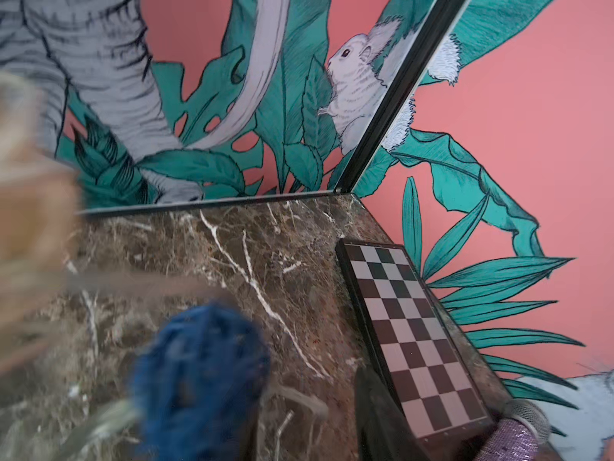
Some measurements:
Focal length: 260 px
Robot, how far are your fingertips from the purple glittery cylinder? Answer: Approximately 37.5 centimetres.
